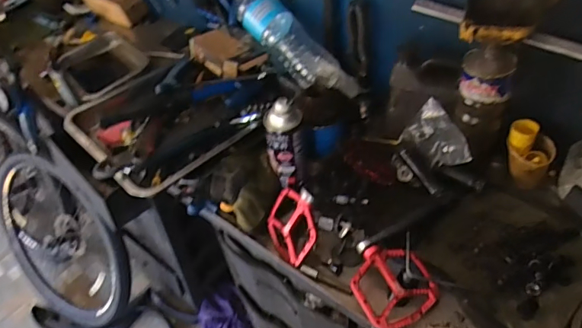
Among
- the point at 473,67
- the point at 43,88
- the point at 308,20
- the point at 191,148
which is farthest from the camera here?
the point at 43,88

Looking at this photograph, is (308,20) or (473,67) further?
(308,20)

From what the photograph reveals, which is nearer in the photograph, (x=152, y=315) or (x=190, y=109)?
(x=190, y=109)

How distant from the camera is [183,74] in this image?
929 millimetres

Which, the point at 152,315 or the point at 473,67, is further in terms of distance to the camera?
the point at 152,315

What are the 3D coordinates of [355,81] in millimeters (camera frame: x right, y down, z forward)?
(134, -171, 894)

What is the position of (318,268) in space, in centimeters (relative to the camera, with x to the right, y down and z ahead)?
(4.4, 16.3, 68.4)

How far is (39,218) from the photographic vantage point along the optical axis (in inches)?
70.93

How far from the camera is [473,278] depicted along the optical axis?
64.2 centimetres

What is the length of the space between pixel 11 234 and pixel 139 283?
0.514 metres

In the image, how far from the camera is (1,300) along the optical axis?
66.69 inches

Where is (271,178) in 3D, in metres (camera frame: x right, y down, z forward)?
(-0.034, 0.025, 0.770)

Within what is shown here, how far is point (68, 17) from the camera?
53.27 inches

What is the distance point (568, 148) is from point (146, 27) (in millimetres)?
1173

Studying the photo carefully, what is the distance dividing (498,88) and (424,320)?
13.64 inches

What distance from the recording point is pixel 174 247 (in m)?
1.254

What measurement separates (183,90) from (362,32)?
0.362m

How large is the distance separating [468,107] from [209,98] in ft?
1.577

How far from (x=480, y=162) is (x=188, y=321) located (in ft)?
3.944

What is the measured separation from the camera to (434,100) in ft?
2.375

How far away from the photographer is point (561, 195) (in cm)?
71.0

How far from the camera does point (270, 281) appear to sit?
779 mm

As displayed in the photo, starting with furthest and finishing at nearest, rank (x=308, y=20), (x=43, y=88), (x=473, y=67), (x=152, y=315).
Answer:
(x=152, y=315) → (x=43, y=88) → (x=308, y=20) → (x=473, y=67)
